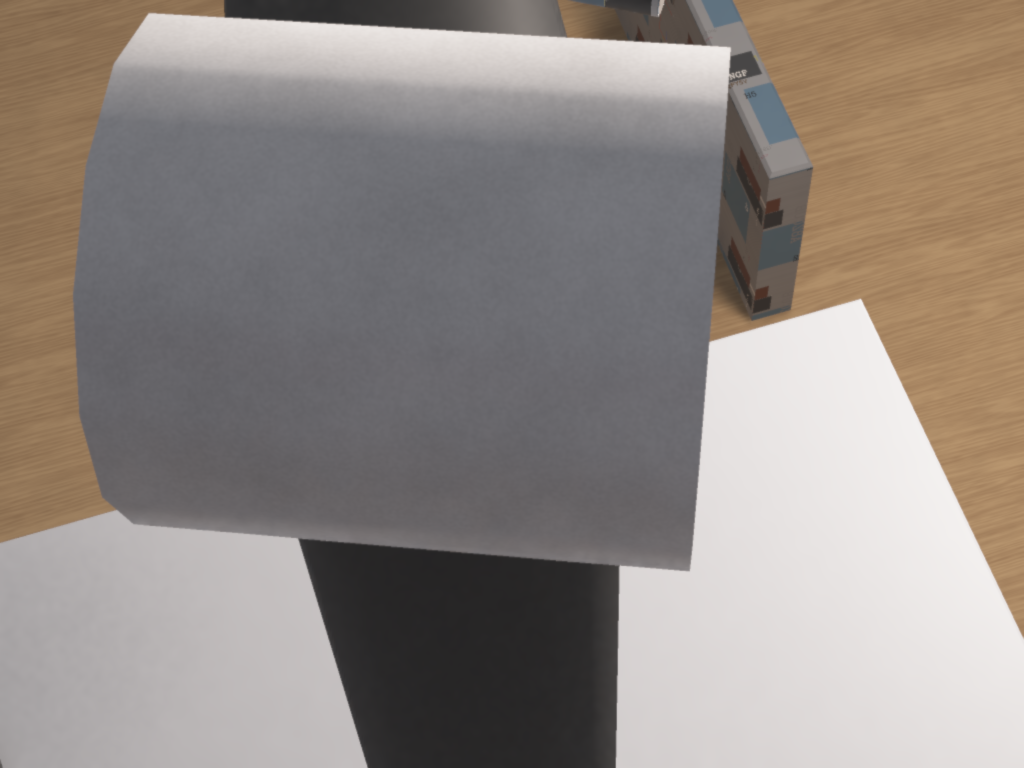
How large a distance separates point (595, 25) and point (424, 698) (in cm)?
200.9

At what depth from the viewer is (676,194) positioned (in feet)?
0.954

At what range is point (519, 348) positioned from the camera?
0.957 ft

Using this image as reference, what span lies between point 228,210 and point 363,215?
2.1 cm

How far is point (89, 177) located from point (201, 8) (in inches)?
85.33

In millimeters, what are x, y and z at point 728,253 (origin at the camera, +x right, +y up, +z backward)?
(245, 148, -2135)

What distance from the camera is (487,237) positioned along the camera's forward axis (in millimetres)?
292

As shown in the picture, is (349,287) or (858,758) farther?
(858,758)

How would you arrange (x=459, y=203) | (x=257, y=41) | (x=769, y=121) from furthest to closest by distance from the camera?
1. (x=769, y=121)
2. (x=257, y=41)
3. (x=459, y=203)

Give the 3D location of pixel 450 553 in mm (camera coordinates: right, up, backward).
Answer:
(-11, -32, -350)

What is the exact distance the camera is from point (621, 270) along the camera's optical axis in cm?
29.0

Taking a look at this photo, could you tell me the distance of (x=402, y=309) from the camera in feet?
0.959

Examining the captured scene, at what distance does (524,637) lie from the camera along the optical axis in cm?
38.8

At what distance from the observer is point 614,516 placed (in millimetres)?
307

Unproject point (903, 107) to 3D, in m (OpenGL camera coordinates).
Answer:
(0.471, 0.333, -2.266)

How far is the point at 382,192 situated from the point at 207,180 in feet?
0.092

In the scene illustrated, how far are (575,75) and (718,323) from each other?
1.829m

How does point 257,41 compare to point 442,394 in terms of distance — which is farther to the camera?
point 257,41

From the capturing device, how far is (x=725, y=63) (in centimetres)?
31.1

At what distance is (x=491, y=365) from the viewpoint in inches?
11.55

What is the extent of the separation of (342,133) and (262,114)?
0.045ft

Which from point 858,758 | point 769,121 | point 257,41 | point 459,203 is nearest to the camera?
point 459,203

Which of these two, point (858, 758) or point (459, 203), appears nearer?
point (459, 203)
